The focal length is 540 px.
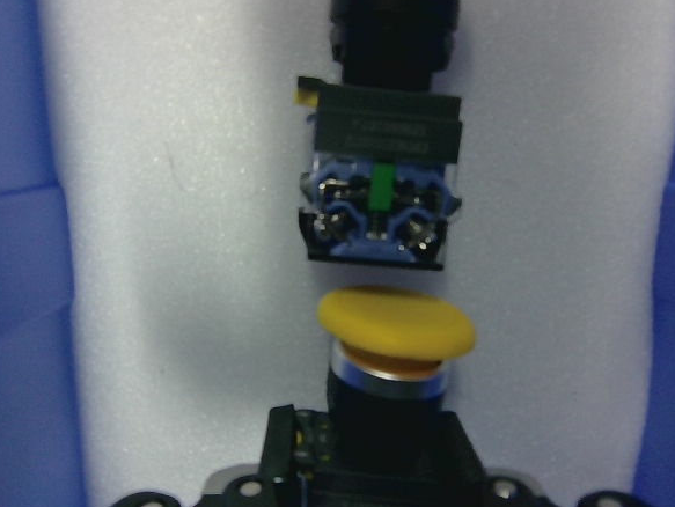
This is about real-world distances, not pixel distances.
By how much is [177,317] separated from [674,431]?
0.482 ft

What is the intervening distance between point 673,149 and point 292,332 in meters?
0.121

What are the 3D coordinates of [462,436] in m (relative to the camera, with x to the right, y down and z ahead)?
(0.031, 0.046, 0.136)

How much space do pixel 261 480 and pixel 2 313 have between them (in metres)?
0.074

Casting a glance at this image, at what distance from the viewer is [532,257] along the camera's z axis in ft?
0.520

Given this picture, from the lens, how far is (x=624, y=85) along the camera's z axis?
0.149m

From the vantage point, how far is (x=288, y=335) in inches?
6.33

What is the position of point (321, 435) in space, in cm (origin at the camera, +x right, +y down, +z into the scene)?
(-0.4, 4.8, 14.2)

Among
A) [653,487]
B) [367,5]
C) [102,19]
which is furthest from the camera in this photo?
[653,487]

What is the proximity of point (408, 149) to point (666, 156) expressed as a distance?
85mm

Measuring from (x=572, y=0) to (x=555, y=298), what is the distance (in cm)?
8.3

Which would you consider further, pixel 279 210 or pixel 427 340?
pixel 279 210

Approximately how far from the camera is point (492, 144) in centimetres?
15.1

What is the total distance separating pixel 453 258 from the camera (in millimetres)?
157

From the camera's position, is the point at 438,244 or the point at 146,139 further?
the point at 146,139

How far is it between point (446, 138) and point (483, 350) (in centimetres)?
7.4

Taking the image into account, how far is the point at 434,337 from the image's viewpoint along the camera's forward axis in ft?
0.420

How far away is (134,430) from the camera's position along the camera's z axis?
164 millimetres

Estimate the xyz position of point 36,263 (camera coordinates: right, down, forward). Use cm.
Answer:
(-7.9, 0.3, 13.9)

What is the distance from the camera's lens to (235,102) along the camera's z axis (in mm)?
148

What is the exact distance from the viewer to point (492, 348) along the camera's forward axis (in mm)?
164

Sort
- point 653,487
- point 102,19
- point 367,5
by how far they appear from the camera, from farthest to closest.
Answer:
point 653,487
point 102,19
point 367,5

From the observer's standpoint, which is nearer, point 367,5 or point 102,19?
point 367,5
